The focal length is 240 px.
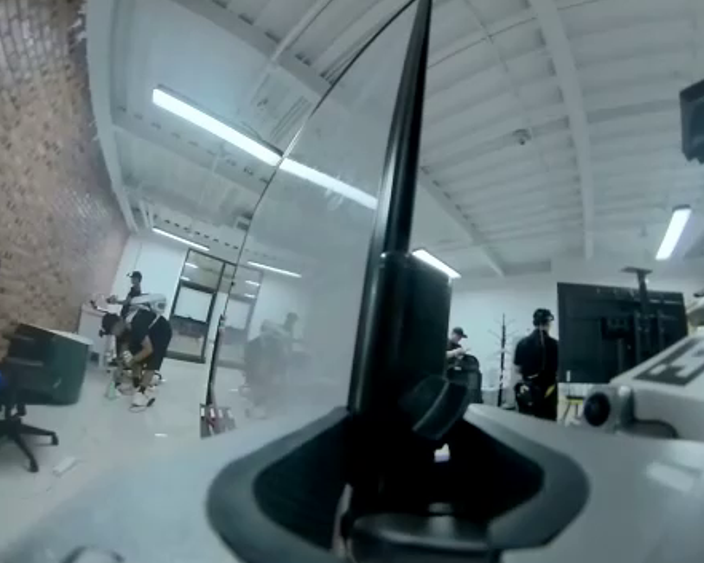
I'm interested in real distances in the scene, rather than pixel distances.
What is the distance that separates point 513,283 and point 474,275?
26.50 inches

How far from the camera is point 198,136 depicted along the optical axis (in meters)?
2.012

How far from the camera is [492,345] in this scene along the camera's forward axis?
10.146ft

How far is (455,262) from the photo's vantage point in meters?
3.716

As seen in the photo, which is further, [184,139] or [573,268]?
[573,268]

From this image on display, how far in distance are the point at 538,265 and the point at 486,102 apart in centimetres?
274.3

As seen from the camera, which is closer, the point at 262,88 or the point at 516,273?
the point at 262,88

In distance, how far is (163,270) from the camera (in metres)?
4.076

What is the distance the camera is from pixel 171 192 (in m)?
3.055

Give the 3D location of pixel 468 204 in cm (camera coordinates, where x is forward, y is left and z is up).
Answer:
(230.6, -122.0, 83.1)

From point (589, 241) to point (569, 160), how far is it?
1284mm

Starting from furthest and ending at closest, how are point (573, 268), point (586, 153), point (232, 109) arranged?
point (573, 268) > point (232, 109) > point (586, 153)

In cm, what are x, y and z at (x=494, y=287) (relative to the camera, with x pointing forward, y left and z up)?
(338.0, -223.0, -9.1)

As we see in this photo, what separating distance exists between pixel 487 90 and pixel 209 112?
1796 millimetres

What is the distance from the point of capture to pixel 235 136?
1493mm

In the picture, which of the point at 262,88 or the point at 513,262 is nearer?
the point at 262,88

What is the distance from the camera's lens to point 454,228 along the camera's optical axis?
2792 mm

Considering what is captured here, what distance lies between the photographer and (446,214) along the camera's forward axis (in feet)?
7.367

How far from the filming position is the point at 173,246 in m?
4.218

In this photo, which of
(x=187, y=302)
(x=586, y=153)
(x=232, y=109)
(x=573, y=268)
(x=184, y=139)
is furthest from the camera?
(x=187, y=302)

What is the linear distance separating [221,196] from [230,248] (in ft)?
7.143

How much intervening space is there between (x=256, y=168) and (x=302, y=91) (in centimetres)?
133.4

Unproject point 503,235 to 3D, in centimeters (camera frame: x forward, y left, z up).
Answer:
(265.3, -190.3, 60.7)
